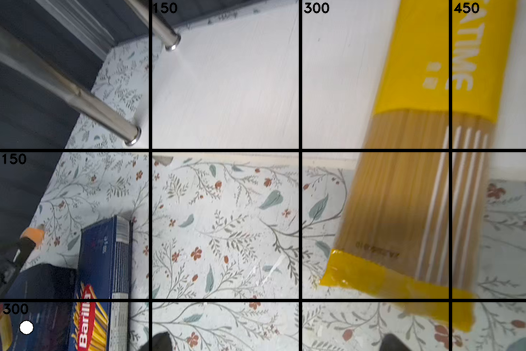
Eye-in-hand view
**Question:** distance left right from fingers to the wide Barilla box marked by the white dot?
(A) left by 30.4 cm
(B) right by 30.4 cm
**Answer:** A

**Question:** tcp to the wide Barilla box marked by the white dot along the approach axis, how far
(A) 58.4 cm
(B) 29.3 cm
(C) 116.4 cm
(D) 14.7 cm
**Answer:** D

